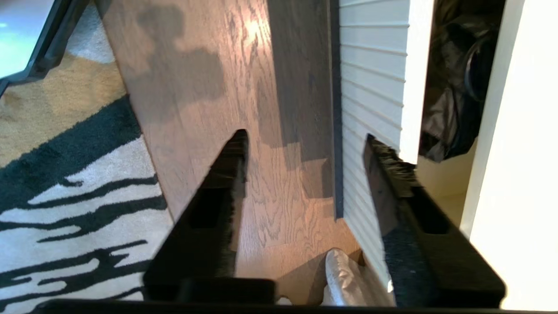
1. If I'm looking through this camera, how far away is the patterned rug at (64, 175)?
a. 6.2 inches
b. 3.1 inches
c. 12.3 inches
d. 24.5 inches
d.
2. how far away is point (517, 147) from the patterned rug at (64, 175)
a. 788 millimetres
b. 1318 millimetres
a.
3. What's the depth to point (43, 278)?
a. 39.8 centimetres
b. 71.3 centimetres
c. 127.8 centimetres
b.
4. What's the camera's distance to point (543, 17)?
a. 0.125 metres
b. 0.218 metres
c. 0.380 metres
b.
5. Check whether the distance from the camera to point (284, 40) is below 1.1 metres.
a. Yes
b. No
a.
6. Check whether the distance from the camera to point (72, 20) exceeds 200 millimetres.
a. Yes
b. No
a.
